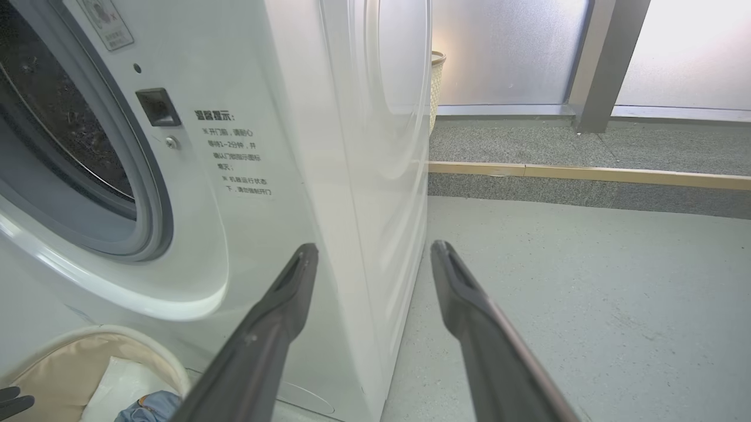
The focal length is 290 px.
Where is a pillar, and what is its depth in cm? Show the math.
Position in the image: (604, 58)
Edge pixels: (579, 55), (627, 71)
Apparent span = √((627 − 579)² + (71 − 55)²) = 51 px
Real span ≈ 14.2 cm
Depth = focal length × real span ÷ apparent span = 290 × 14.2 ÷ 51 = 80.7 cm
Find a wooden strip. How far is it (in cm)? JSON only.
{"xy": [587, 172], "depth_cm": 77.1}
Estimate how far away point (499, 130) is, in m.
0.992
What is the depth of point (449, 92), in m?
1.068
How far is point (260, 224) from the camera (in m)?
0.183
